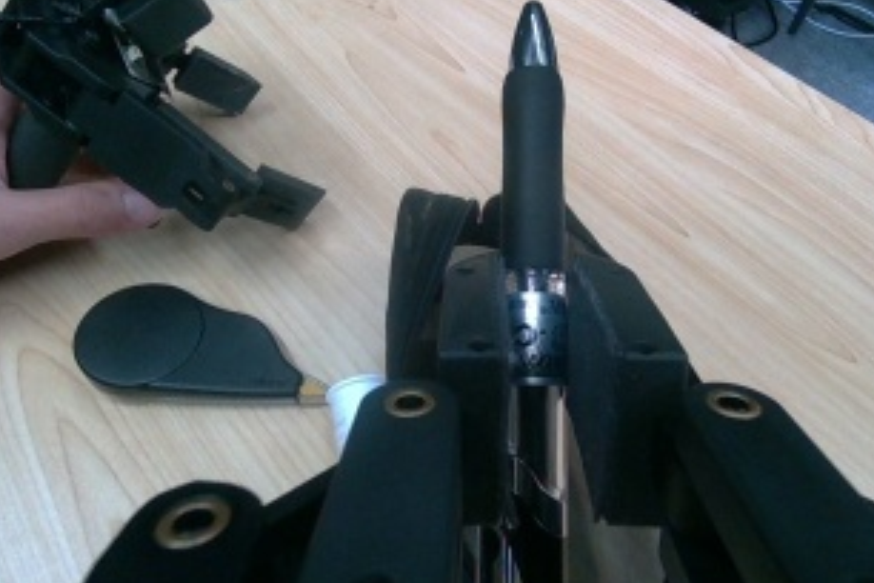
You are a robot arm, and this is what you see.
The longest measurement of the black teardrop-shaped fob is around 7.6cm.
The distance between the lens and the black teardrop-shaped fob is 24.1cm.
